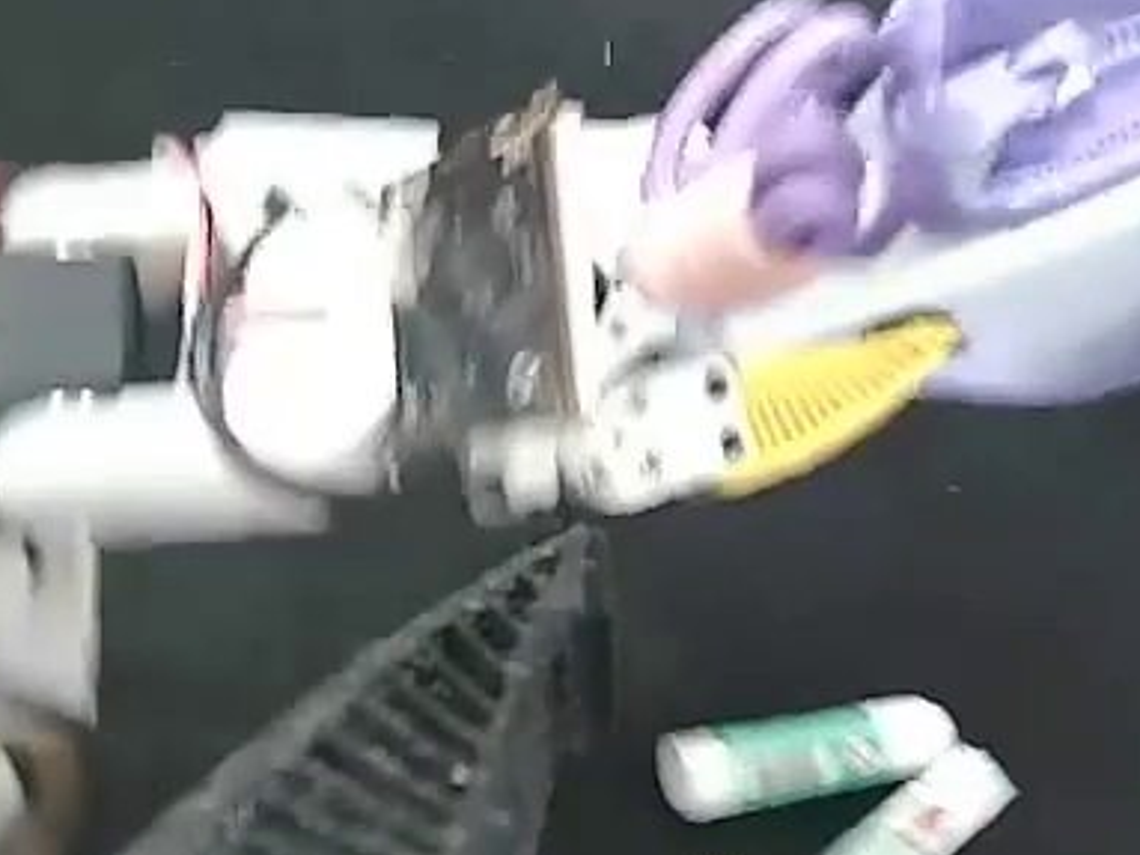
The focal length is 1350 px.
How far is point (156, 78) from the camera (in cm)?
43.0
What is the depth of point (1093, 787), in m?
0.406
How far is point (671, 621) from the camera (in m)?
0.395
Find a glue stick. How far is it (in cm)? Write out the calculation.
Pixel: (718, 770)
Edges: (663, 781), (953, 733)
Span in pixels = √((953 − 663)² + (781 − 733)²) = 294 px
Actual span ≈ 8.3 cm
Distance = focal length × actual span ÷ span in pixels = 1350 × 8.3 ÷ 294 = 38.1 cm
